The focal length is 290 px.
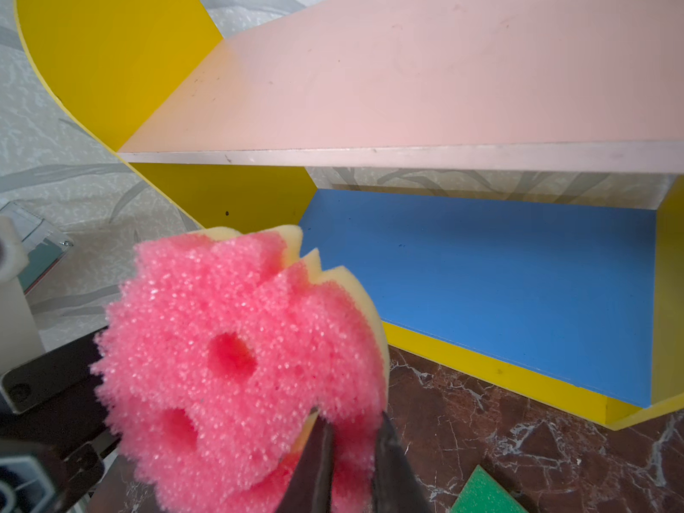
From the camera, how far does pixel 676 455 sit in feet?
1.02

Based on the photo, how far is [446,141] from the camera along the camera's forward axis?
0.403 ft

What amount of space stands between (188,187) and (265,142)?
0.802ft

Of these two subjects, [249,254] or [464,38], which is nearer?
[249,254]

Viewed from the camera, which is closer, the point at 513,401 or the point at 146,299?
the point at 146,299

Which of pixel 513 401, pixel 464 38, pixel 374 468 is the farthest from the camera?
pixel 513 401

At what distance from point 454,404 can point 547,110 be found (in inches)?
16.39

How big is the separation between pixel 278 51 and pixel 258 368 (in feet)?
0.92

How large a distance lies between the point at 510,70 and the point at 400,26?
0.337 ft

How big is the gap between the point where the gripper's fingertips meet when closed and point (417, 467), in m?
0.40

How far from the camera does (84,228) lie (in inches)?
23.12

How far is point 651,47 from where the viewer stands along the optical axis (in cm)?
10.5

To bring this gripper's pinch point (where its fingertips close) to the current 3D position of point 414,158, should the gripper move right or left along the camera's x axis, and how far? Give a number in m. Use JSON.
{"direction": "right", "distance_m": 0.031}

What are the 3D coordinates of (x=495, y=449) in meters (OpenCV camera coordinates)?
(0.205, 0.240, 0.378)

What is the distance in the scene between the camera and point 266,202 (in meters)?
0.49

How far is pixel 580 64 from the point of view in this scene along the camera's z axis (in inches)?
4.53

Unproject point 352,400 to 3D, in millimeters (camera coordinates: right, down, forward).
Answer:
(3, 41, 87)

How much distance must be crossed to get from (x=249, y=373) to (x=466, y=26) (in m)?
0.20

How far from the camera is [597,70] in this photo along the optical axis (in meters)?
0.11

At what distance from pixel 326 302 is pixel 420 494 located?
50 mm

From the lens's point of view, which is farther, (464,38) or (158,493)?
(464,38)

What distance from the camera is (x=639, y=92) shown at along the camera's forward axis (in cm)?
9.7

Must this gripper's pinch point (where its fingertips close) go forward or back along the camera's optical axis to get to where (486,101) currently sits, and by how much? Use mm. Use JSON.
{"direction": "forward", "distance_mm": 31}

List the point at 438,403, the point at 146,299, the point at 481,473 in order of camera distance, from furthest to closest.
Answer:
the point at 438,403, the point at 481,473, the point at 146,299

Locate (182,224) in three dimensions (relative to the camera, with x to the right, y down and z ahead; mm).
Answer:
(-399, -75, 737)

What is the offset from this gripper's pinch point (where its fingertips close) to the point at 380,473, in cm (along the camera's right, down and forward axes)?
(0.6, -0.3, -2.7)

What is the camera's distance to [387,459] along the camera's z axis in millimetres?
71
